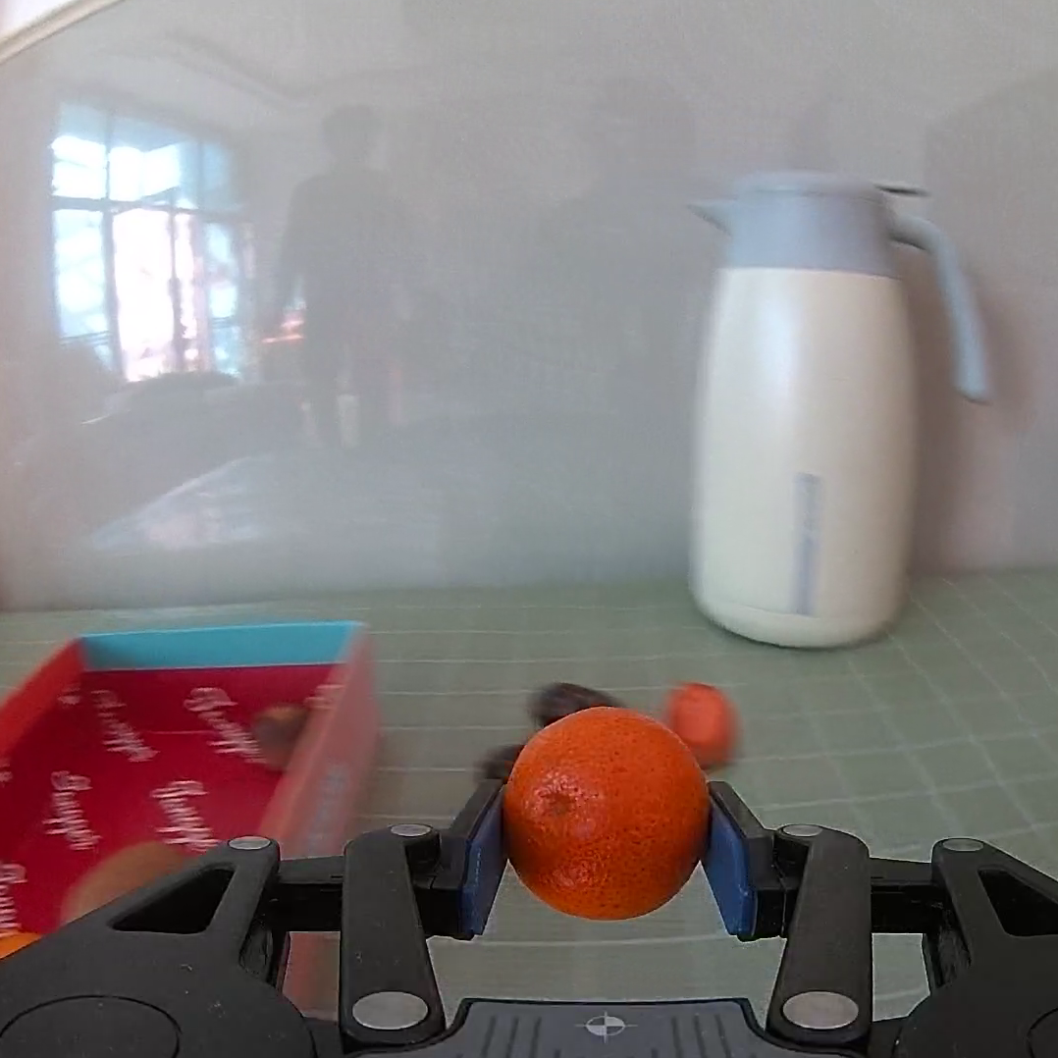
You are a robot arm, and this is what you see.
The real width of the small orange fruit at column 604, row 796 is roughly 0.036m.
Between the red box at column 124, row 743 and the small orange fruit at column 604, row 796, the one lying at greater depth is the red box.
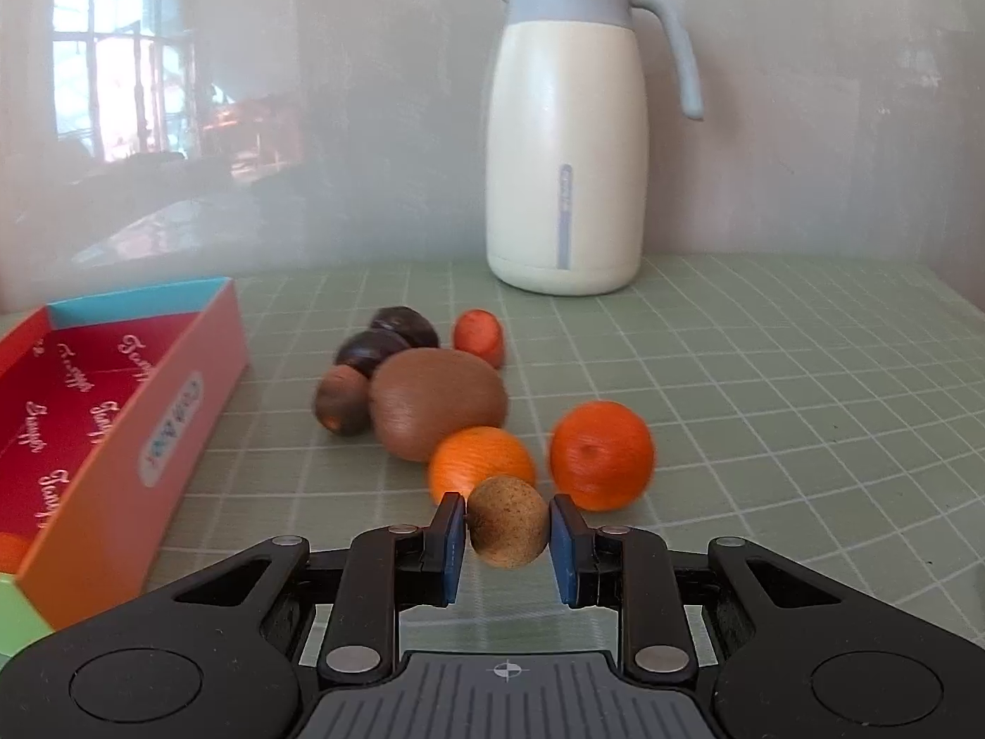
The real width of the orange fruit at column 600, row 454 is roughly 0.039m.
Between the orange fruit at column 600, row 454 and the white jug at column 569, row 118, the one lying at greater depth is the white jug.
